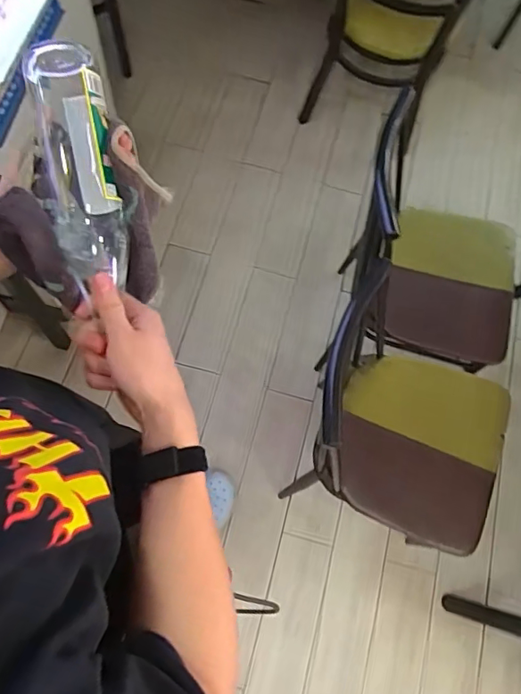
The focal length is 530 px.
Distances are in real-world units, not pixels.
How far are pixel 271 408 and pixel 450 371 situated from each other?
579mm

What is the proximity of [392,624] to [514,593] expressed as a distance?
38.0 centimetres

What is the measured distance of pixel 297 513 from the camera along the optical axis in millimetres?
1547

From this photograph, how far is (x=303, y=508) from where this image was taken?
60.79 inches

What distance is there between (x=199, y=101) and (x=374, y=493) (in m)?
1.536

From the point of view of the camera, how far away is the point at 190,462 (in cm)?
44.1

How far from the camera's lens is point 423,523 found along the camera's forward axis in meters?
1.168

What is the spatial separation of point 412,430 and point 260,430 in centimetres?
54.7

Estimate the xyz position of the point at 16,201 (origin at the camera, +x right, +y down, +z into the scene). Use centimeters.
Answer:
(-19.9, -11.9, 43.5)

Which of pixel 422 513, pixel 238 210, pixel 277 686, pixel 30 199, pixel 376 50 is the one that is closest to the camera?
pixel 30 199

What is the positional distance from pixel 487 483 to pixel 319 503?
1.650 feet

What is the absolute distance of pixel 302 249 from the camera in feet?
6.041

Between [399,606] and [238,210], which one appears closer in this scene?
[399,606]

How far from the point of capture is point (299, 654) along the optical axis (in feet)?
4.899

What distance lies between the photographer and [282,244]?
6.047ft

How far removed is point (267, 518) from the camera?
5.175ft

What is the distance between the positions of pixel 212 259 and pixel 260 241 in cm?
18.1

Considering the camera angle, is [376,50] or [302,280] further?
[302,280]

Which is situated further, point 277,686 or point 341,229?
point 341,229

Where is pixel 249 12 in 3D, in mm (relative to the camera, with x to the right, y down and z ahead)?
(-43, -1281, 2034)

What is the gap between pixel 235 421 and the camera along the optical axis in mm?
1626

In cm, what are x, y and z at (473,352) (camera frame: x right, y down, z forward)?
(53.2, 1.4, 132.9)

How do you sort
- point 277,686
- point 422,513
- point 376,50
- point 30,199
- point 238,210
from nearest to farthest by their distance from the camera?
1. point 30,199
2. point 422,513
3. point 277,686
4. point 376,50
5. point 238,210
